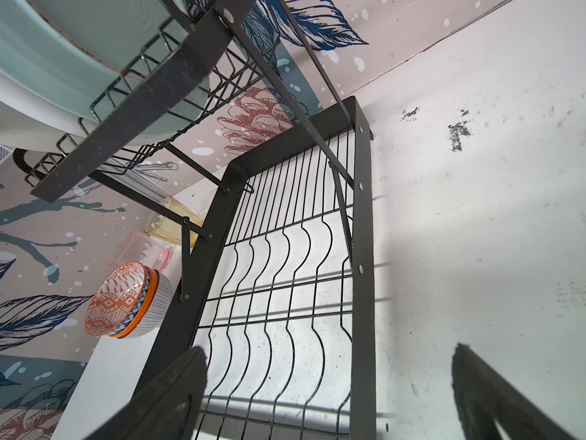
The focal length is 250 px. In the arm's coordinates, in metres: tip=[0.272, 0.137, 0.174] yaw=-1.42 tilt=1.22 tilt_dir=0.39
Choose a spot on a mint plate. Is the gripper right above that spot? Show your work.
Mint plate: pixel (35, 57)
Spot straight below the gripper: (434, 394)
Error right in the picture ≈ -0.125 m
Error up in the picture ≈ 0.145 m
Picture right, in the arm's axes = (cos(yaw), sin(yaw)) = (cos(-1.42), sin(-1.42)) = (0.150, -0.989)
Picture up, in the arm's axes = (-sin(yaw), cos(yaw)) = (0.989, 0.150)
Move = error right × picture right + error up × picture up = -0.125 × (0.150, -0.989) + 0.145 × (0.989, 0.150) = (0.125, 0.145) m
Target = tip + move = (0.272, 0.137) + (0.125, 0.145) = (0.397, 0.282) m
Distance to move = √(0.125² + 0.145²) = 0.191 m
Lined up (within 0.02 m)? 0.191 ≥ 0.02, so no
